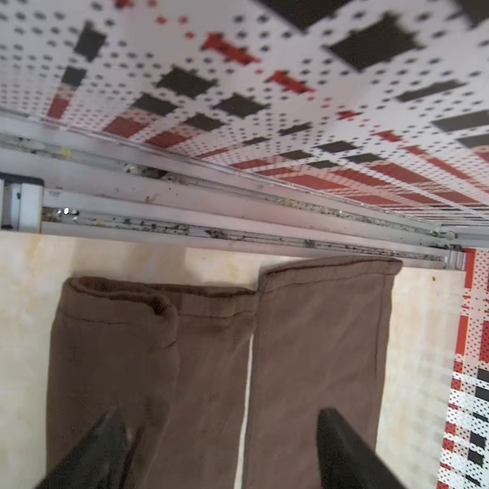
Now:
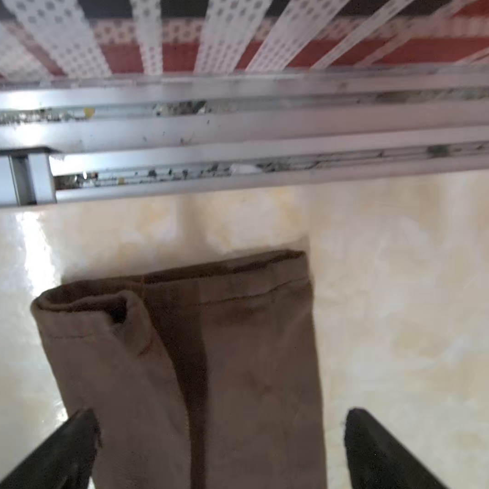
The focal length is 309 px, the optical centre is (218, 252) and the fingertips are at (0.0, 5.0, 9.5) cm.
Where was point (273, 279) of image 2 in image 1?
[236, 307]
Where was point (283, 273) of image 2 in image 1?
[243, 304]
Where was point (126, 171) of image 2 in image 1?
[105, 215]
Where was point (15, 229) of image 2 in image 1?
[8, 252]
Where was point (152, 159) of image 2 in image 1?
[129, 209]
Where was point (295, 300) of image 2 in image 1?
[245, 326]
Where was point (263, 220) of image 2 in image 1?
[215, 274]
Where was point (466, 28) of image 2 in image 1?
[332, 178]
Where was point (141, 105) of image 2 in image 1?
[114, 159]
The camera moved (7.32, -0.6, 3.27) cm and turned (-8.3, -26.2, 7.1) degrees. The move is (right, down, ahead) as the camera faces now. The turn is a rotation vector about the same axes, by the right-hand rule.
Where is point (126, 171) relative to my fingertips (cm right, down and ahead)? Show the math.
Match in image 1: (105, 215)
Lens distortion: small
With the camera's turn undone = (105, 215) rotated by (8.3, 26.2, -7.1) degrees = (244, 177)
Parallax in x = 244 − 126 = 118 px
Pixels from centre = 244 − 218 = 26 px
Depth = (focal length × move right − pixels from centre × move ahead) / parallax = (309 × 7.32 − 26 × 3.27) / 118 = (2261.88 − 85.02) / 118 = 2176.86 / 118 = 18.4 cm
Right of the camera ≈ -5.5 cm
Down from the camera ≈ -4.5 cm
From the fingertips = (right, down, depth) − fingertips = (-5.5, -4.5, 18.4) − (0.0, 5.0, 9.5) = (-5.5, -9.5, 8.9) cm
Between the fingers? no
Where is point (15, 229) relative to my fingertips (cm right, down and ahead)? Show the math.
Match in image 1: (8, 252)
Lens distortion: small
With the camera's turn undone = (8, 252) rotated by (8.3, 26.2, -7.1) degrees = (173, 224)
Parallax in x = 173 − 15 = 158 px
Pixels from centre = 173 − 218 = -45 px
Depth = (focal length × move right − pixels from centre × move ahead) / parallax = (309 × 7.32 − (-45) × 3.27) / 158 = (2261.88 − (-147.15)) / 158 = 2409.03 / 158 = 15.2 cm
Right of the camera = (x − centre x) × depth / focal length = (15 − 218) × 15.2 / 309 = -10.0 cm
Down from the camera = (y − centre y) × depth / focal length = (229 − 252) × 15.2 / 309 = -1.1 cm
From the fingertips = (right, down, depth) − fingertips = (-10.0, -1.1, 15.2) − (0.0, 5.0, 9.5) = (-10.0, -6.1, 5.7) cm
Between the fingers? no
